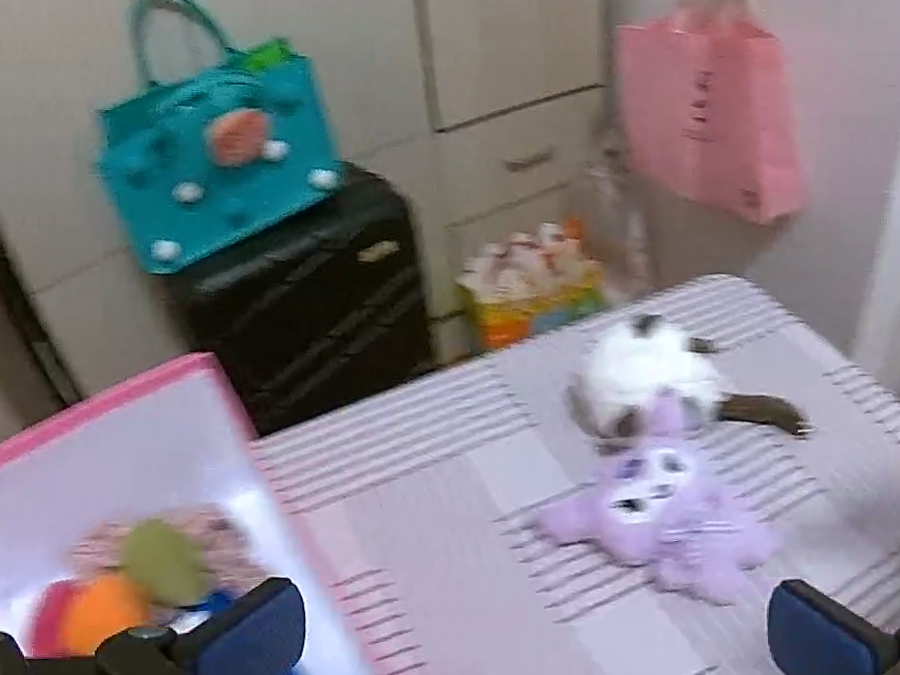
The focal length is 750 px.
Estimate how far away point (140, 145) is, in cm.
75.9
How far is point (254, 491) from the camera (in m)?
0.442
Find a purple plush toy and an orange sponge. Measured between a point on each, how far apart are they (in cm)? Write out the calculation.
Purple plush toy: at (656, 505), depth ~ 38.5 cm
Orange sponge: at (110, 605), depth ~ 31.4 cm
Offset in the image plane ~ 27.3 cm
Depth offset = 38.5 - 31.4 = 7.1 cm
Total distance = sqrt(offset in the image plane**2 + depth offset**2) = sqrt(27.3**2 + 7.1**2) = 28.2 cm
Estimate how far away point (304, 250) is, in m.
0.931
